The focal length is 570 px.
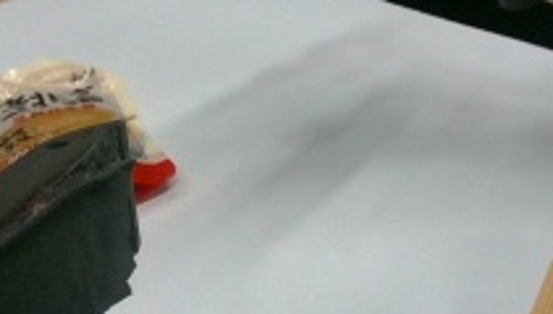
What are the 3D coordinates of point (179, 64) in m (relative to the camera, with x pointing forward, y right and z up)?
(0.456, -0.074, 0.073)

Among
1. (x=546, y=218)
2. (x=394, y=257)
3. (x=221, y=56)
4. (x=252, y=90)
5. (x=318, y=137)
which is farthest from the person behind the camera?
(x=221, y=56)

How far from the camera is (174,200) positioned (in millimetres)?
326

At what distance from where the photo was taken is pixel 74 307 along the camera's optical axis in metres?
0.080

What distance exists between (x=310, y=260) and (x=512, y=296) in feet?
0.335

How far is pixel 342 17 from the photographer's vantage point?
556mm

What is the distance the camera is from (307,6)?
1.876ft

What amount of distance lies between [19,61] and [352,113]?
0.250 meters

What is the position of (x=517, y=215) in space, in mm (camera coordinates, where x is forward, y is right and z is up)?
(322, 142, -35)

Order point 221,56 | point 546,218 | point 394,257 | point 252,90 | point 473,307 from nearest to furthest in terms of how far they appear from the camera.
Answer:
point 473,307, point 394,257, point 546,218, point 252,90, point 221,56

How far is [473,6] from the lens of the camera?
3.726ft

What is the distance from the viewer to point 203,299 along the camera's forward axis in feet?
0.886

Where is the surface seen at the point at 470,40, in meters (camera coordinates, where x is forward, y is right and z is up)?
(0.525, 0.187, 0.112)

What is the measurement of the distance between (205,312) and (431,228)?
0.130 m

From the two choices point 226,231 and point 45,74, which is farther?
point 45,74

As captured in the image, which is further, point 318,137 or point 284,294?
point 318,137

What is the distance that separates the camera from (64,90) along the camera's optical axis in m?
0.401

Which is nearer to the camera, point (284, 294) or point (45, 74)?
point (284, 294)

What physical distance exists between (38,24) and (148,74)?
12.8cm

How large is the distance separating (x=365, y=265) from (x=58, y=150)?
0.736 feet

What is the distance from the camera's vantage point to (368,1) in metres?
0.597

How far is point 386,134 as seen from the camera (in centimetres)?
38.8

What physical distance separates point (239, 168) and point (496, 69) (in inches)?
10.39
